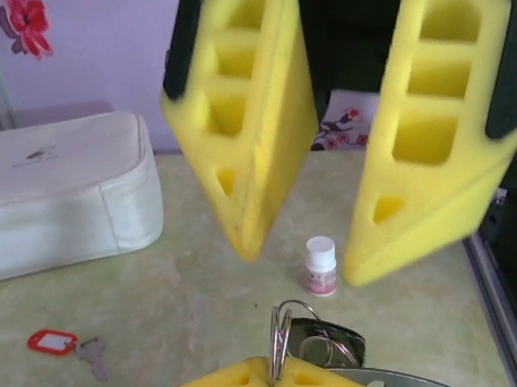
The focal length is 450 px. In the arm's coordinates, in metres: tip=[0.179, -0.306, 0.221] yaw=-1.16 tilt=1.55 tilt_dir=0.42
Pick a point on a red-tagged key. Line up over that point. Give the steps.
Red-tagged key: at (63, 343)
Spot straight below the gripper: below the picture
Gap right in the picture ≈ -0.205 m
Gap up in the picture ≈ 0.202 m
Picture right, in the arm's axes = (cos(yaw), sin(yaw)) = (cos(-1.16), sin(-1.16)) = (0.399, -0.917)
Picture up, in the arm's axes = (-sin(yaw), cos(yaw)) = (0.917, 0.399)
Move = gap right × picture right + gap up × picture up = -0.205 × (0.399, -0.917) + 0.202 × (0.917, 0.399) = (0.103, 0.269) m
Goal = tip + move = (0.179, -0.306) + (0.103, 0.269) = (0.282, -0.037) m
Length of the move = √(0.103² + 0.269²) = 0.288 m
Lined up before moving (within 0.02 m)? 0.288 ≥ 0.02, so no
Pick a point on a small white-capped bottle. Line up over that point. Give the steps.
Small white-capped bottle: at (321, 266)
Spot straight below the gripper: below the picture
Gap right in the picture ≈ 0.023 m
Gap up in the picture ≈ 0.248 m
Picture right, in the arm's axes = (cos(yaw), sin(yaw)) = (cos(-1.16), sin(-1.16)) = (0.399, -0.917)
Picture up, in the arm's axes = (-sin(yaw), cos(yaw)) = (0.917, 0.399)
Move = gap right × picture right + gap up × picture up = 0.023 × (0.399, -0.917) + 0.248 × (0.917, 0.399) = (0.237, 0.078) m
Goal = tip + move = (0.179, -0.306) + (0.237, 0.078) = (0.416, -0.228) m
Length of the move = √(0.237² + 0.078²) = 0.250 m
Lined up before moving (within 0.02 m)? 0.250 ≥ 0.02, so no
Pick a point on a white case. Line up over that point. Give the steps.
White case: at (29, 208)
Spot straight below the gripper: below the picture
Gap right in the picture ≈ -0.261 m
Gap up in the picture ≈ 0.312 m
Picture right, in the arm's axes = (cos(yaw), sin(yaw)) = (cos(-1.16), sin(-1.16)) = (0.399, -0.917)
Picture up, in the arm's axes = (-sin(yaw), cos(yaw)) = (0.917, 0.399)
Move = gap right × picture right + gap up × picture up = -0.261 × (0.399, -0.917) + 0.312 × (0.917, 0.399) = (0.182, 0.364) m
Goal = tip + move = (0.179, -0.306) + (0.182, 0.364) = (0.361, 0.058) m
Length of the move = √(0.182² + 0.364²) = 0.407 m
Lined up before moving (within 0.02 m)? 0.407 ≥ 0.02, so no
